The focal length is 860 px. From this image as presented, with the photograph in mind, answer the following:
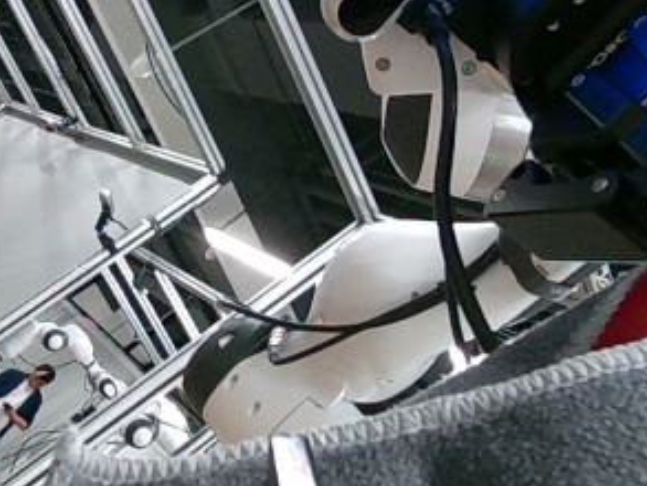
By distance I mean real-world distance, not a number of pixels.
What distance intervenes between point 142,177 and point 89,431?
0.876m

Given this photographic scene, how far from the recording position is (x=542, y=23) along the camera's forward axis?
0.298 metres

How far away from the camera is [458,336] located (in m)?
0.479

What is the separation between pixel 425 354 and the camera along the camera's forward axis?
605 mm

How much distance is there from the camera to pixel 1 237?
2446mm

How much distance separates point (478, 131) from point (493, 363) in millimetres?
191

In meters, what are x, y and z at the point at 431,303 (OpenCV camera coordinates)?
(0.066, 0.037, 0.570)

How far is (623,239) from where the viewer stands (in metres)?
0.244

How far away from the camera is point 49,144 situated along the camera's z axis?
284.9cm

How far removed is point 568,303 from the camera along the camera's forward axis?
56.0 cm

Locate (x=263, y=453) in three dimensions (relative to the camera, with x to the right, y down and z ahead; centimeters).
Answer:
(-1.1, 3.7, 15.6)

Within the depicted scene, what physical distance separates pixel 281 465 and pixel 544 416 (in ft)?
0.163

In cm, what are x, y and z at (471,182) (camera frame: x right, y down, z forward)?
(6.7, -2.9, 40.9)

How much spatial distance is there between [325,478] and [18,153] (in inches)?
116.66

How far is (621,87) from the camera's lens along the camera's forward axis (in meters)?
0.263

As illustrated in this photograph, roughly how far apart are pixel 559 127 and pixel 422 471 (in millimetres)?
155

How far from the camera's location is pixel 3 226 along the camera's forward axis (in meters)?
2.493
